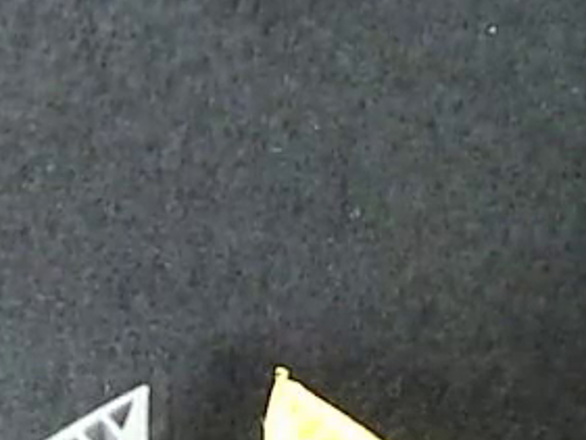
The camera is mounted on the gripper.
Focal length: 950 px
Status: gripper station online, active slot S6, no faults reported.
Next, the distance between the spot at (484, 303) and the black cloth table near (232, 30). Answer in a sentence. The 3D distance between the spot at (484, 303) and the black cloth table near (232, 30) comes to 5.3 cm.
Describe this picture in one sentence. A mostly bare, dark, speckled surface fills the view, with a pale triangular lattice tip and a bright yellow pointed shape poking in at the bottom edge.
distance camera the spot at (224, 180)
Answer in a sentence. The spot at (224, 180) is at a depth of 13.5 cm.
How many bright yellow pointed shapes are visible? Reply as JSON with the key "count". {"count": 1}
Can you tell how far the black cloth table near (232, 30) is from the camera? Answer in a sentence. The z-distance from the camera to the black cloth table near (232, 30) is 13.9 cm.
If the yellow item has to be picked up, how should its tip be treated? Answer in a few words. Gently, without bending the tip.
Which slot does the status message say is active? The active slot is S6.
